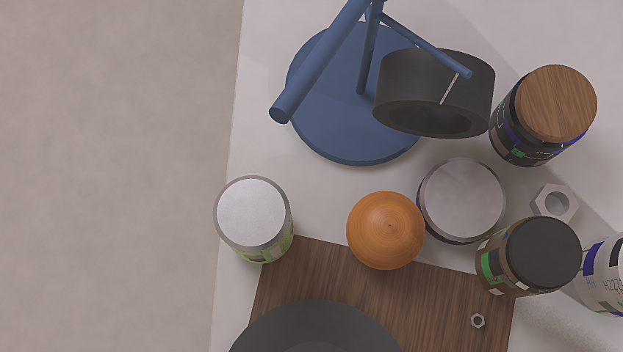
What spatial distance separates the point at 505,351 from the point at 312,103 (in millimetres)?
314

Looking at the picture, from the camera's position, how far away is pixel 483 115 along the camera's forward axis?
60.0cm

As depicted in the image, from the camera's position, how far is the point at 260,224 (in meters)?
0.593

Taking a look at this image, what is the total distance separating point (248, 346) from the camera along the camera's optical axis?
677mm

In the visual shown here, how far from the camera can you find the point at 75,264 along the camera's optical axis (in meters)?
1.358

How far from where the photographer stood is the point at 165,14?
1.467 meters

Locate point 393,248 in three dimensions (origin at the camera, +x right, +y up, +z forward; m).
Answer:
(0.075, -0.066, 0.645)

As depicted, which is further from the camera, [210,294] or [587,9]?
[210,294]

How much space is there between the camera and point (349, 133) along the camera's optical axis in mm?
725

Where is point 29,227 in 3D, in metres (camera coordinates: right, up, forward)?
(-0.549, -0.101, 1.373)

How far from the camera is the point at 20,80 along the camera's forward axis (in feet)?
4.714

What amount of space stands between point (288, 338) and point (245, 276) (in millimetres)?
75

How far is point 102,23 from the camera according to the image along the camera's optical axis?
146.3cm

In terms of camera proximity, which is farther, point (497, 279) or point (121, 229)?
point (121, 229)

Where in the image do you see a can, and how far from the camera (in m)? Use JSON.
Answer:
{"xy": [461, 201], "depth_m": 0.688}

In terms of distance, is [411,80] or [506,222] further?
[506,222]

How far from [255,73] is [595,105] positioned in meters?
0.340

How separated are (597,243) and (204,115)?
0.914 m
